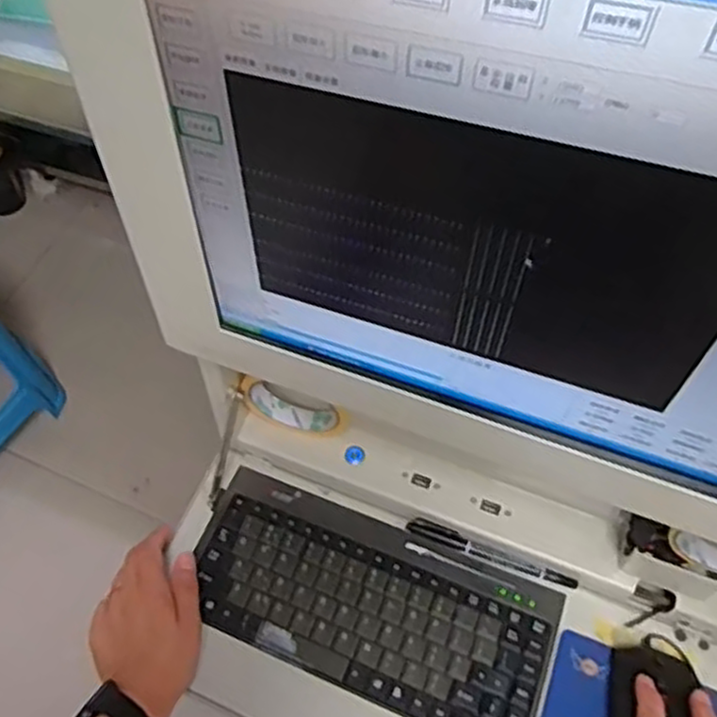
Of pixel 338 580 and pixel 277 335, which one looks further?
pixel 338 580

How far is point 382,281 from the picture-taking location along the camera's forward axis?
14.94 inches

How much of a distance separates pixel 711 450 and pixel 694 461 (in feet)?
0.045

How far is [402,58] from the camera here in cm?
26.3

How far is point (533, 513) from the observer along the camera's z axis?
24.90 inches

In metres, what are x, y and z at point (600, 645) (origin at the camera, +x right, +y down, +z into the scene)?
(0.187, 0.225, 0.604)

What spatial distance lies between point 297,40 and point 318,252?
0.412 ft

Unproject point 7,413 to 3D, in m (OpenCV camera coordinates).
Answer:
(-0.753, 0.117, 1.533)

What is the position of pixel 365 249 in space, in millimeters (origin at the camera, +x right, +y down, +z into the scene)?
(2, -53, 368)

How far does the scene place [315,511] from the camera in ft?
2.165

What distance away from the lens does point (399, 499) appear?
654 millimetres

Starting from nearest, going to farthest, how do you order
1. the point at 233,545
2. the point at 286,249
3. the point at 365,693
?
the point at 286,249, the point at 365,693, the point at 233,545

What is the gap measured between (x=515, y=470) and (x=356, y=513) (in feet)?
0.465

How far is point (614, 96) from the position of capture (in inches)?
9.78

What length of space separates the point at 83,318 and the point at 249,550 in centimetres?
137.3

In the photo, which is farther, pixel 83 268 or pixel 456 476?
pixel 83 268

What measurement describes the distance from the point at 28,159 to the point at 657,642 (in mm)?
2009

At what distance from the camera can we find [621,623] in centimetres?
61.8

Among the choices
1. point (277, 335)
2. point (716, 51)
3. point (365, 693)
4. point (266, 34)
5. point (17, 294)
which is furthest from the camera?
point (17, 294)

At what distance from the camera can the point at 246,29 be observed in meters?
0.276

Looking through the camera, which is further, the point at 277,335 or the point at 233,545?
the point at 233,545

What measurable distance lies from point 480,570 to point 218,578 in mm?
220

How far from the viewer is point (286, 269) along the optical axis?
0.399 metres
